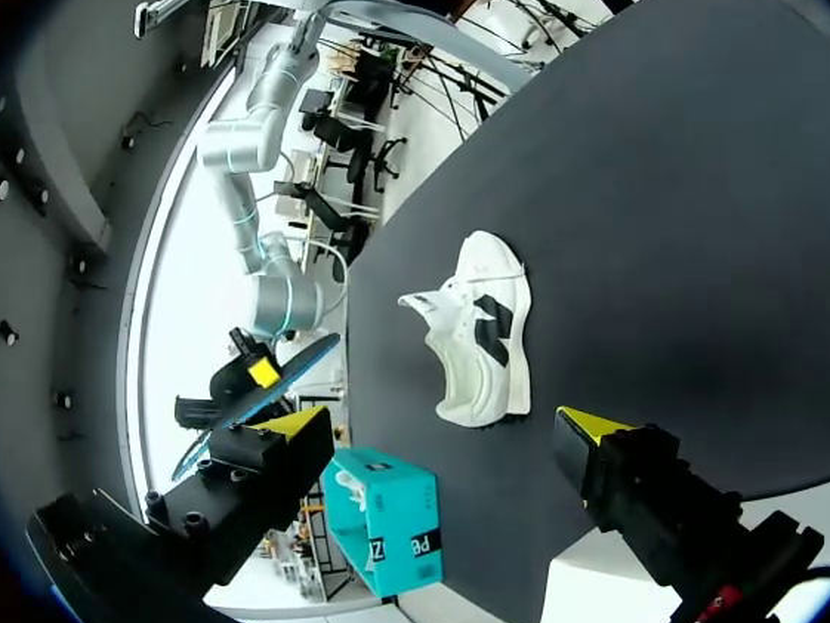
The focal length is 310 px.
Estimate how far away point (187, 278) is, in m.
2.528
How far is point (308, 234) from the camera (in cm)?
297.3
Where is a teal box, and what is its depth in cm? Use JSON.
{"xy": [382, 517], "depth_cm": 47.5}
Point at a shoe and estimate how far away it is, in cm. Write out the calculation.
Pixel: (474, 317)
Edge pixels: (429, 347), (527, 314)
Apparent span = sqrt((527 - 429)^2 + (347 - 314)^2) = 103 px
Actual span: about 14.5 cm
Distance = focal length * actual span / apparent span = 310 * 14.5 / 103 = 43.6 cm
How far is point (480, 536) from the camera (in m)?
0.431
